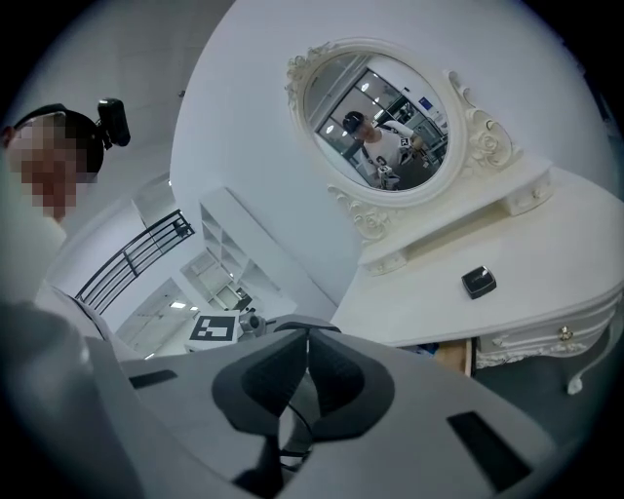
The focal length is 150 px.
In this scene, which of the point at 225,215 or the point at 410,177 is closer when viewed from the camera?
the point at 410,177

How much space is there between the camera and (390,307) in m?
0.405

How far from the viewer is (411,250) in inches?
20.49

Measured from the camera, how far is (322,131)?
48.4 cm

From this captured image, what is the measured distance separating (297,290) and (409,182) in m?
0.984

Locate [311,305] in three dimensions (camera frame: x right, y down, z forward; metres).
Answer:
(0.016, 0.398, 1.146)

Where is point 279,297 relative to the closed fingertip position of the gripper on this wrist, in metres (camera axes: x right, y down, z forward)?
(-0.351, 0.444, 1.587)

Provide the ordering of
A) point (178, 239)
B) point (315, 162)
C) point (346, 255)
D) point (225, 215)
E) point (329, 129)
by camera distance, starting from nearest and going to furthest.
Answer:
1. point (329, 129)
2. point (315, 162)
3. point (346, 255)
4. point (225, 215)
5. point (178, 239)

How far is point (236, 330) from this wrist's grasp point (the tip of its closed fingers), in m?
0.108

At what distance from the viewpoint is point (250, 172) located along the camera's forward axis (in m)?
0.852

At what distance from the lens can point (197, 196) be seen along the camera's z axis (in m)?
1.540

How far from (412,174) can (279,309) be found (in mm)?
1386

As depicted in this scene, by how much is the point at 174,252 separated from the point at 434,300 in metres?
3.644

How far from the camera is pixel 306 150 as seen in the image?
21.25 inches

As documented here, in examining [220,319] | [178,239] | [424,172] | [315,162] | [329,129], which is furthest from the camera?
[178,239]

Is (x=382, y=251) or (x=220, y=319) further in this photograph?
(x=382, y=251)

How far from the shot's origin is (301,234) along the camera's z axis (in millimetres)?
960

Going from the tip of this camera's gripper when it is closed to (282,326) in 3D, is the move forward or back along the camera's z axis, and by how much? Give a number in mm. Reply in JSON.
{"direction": "forward", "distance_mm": 103}

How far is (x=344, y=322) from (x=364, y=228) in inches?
15.74

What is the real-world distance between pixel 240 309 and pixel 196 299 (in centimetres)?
105.2

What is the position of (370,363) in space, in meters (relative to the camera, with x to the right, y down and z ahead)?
(0.031, 0.055, 0.062)

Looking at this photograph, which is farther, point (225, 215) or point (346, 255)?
point (225, 215)

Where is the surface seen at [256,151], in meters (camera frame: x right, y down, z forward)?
(-0.305, -0.607, 0.723)

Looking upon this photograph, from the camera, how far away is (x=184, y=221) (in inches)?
106.42

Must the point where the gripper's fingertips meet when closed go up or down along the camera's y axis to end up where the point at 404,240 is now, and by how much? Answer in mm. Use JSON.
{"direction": "up", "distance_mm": 107}

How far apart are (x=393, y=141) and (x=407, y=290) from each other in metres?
0.504

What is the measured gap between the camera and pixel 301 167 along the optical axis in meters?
0.652
